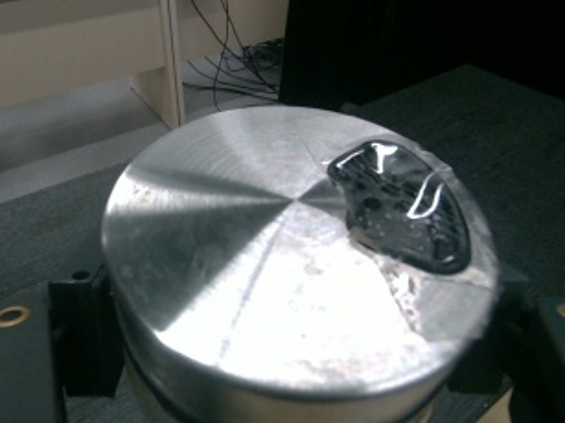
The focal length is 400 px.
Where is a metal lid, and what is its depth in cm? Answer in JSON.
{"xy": [286, 313], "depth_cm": 6.2}
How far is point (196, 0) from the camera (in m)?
1.465
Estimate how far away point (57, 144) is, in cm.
187.5
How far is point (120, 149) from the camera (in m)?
1.851
